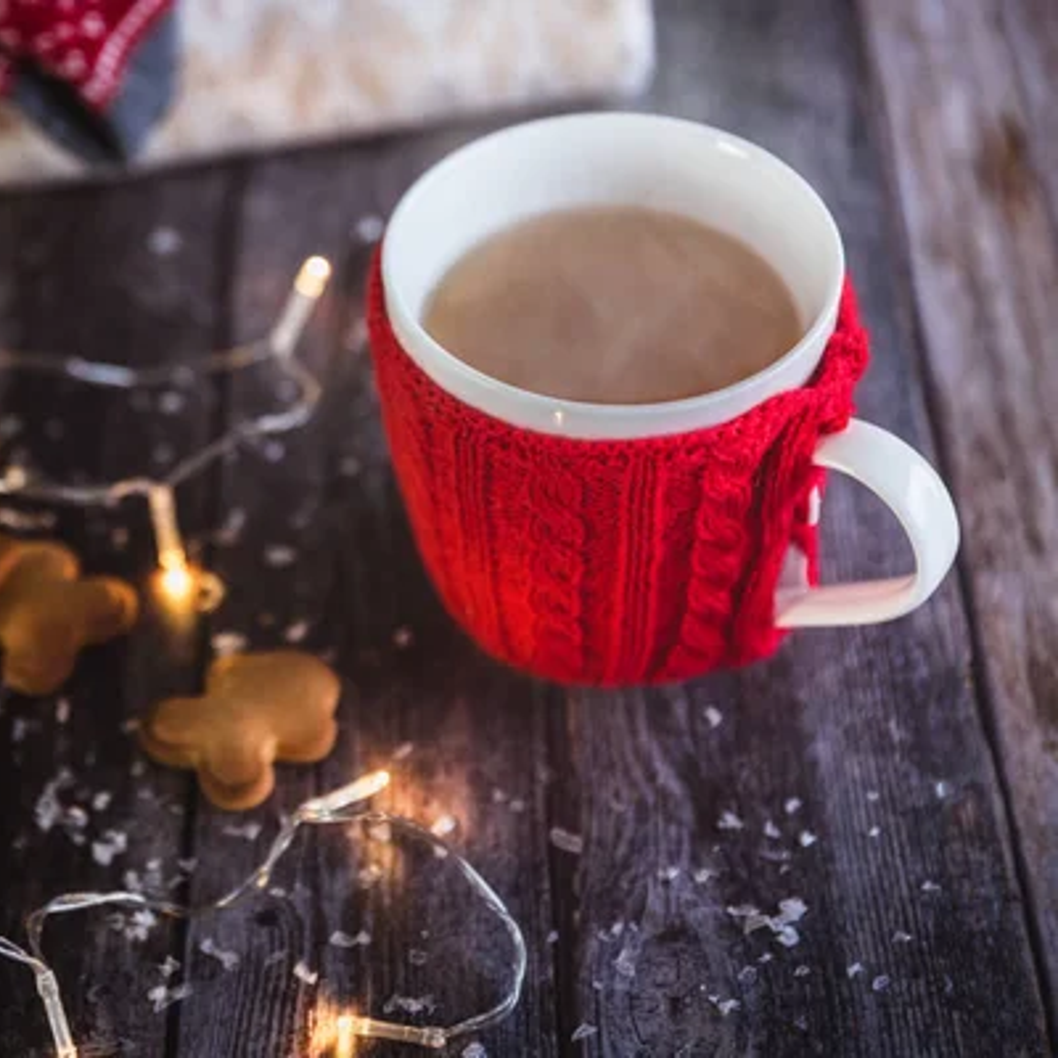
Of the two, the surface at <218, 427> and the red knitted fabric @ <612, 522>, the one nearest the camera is the red knitted fabric @ <612, 522>.
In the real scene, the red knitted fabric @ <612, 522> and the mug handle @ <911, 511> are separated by 0.053 m, point to point.
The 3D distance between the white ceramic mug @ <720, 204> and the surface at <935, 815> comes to 0.126 m.
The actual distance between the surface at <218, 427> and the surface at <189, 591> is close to 0.048 m.
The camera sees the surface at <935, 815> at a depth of 0.527 m.
